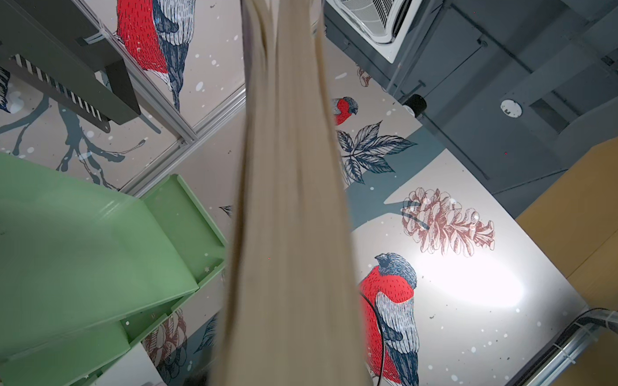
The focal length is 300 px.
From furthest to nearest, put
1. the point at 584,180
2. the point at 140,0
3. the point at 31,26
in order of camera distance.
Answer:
the point at 584,180
the point at 140,0
the point at 31,26

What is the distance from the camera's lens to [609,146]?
157.8 centimetres

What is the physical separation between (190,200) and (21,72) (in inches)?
11.90

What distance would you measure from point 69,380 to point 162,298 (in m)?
0.150

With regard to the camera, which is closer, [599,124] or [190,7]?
[190,7]

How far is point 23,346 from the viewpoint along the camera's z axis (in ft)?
0.566

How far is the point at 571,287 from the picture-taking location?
32.86 inches

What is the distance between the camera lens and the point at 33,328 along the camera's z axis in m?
0.185

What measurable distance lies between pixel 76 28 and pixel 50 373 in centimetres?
44.0

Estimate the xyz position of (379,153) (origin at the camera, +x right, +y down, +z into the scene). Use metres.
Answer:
(0.189, -0.105, 0.861)

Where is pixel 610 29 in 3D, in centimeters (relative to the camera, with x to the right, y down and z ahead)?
(145.4, -74.9, 164.5)

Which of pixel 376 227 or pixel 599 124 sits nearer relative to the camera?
pixel 376 227

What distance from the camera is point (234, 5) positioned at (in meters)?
0.656

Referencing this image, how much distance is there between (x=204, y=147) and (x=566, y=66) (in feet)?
6.992

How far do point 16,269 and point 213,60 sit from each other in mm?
644

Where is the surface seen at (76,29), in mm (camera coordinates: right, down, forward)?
(-343, -226, 395)

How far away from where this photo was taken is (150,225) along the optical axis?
49.7 centimetres

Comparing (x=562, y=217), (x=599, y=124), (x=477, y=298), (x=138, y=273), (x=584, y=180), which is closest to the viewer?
(x=138, y=273)

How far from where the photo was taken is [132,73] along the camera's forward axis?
1.706ft

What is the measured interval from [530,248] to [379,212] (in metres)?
0.380

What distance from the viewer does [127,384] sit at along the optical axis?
596mm

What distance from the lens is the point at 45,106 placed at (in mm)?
495
